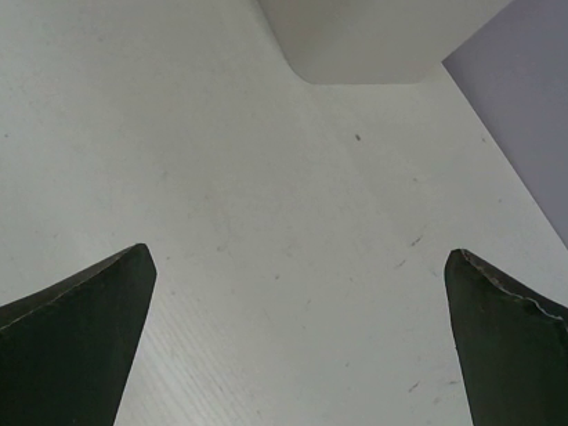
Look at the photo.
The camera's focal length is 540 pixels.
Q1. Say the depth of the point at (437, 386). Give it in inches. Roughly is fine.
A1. 17 inches.

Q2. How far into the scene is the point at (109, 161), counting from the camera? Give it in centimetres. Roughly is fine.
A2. 37 centimetres.

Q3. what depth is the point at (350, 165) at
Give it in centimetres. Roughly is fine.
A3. 49 centimetres.

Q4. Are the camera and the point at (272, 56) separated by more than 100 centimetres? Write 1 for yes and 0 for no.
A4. 0

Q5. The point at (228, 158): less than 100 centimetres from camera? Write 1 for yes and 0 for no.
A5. 1

